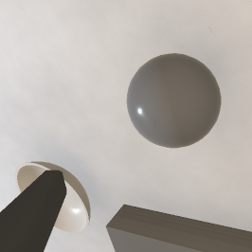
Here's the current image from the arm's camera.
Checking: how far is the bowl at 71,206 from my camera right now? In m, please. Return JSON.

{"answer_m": 0.376}

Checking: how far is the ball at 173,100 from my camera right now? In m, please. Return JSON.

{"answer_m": 0.168}

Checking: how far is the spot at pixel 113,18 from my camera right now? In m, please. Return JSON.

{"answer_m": 0.226}

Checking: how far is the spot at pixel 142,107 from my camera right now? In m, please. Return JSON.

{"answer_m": 0.177}

